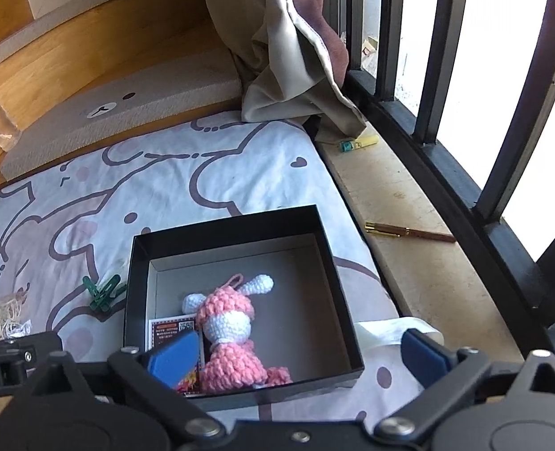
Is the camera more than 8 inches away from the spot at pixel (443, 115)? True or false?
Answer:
true
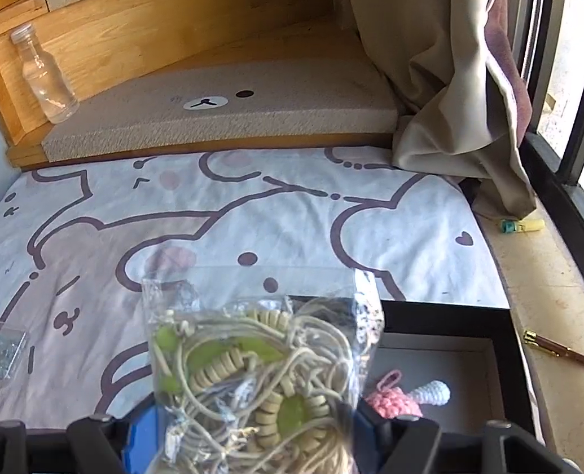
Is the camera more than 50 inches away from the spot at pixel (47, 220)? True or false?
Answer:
false
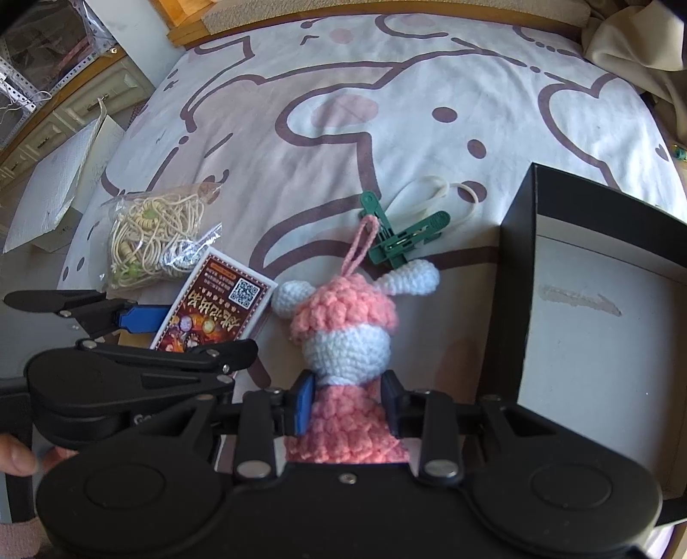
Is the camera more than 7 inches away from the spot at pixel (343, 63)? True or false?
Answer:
true
